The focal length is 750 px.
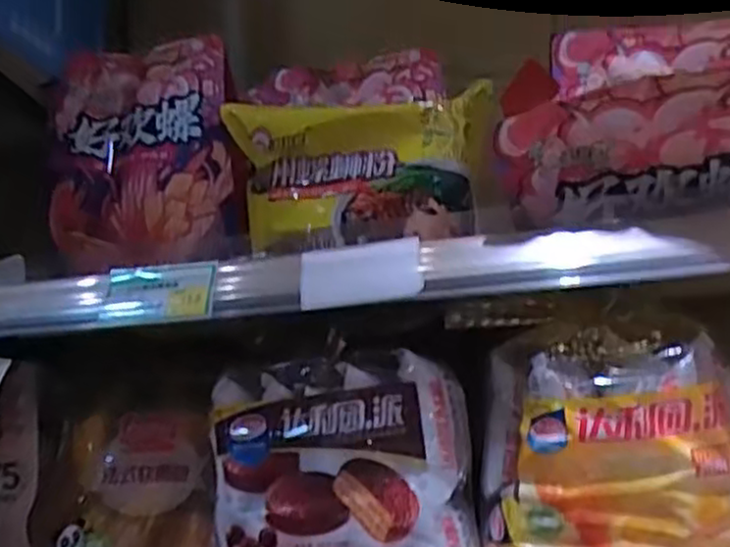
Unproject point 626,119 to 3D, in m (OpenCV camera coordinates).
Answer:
(0.150, -0.089, 0.428)

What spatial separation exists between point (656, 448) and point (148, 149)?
0.482 m

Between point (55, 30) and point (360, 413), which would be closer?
point (360, 413)

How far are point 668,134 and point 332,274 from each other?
210mm

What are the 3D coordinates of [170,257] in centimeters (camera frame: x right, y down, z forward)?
(-17.3, -1.4, 66.3)

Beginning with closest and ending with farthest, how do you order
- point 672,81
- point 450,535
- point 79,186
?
point 672,81
point 450,535
point 79,186

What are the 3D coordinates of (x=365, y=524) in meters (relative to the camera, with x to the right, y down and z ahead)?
(0.000, 0.156, 0.462)

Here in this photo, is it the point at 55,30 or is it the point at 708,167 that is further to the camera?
the point at 55,30

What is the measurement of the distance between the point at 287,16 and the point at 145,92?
0.226 m

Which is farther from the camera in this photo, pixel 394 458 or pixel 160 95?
pixel 160 95

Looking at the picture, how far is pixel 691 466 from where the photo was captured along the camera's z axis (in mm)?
427

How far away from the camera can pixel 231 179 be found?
2.203ft

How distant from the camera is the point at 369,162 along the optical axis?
0.645 meters

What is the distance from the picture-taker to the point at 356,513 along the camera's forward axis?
0.464 metres

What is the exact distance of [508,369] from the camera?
503 mm

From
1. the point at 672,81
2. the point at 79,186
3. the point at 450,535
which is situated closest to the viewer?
the point at 672,81

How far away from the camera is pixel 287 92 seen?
752 mm

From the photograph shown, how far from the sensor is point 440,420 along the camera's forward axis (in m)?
0.474

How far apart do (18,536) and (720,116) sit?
59.9cm

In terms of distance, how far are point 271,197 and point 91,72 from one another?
213 mm

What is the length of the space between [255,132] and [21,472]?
348mm

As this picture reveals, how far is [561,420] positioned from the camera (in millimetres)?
445

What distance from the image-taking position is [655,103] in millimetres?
421
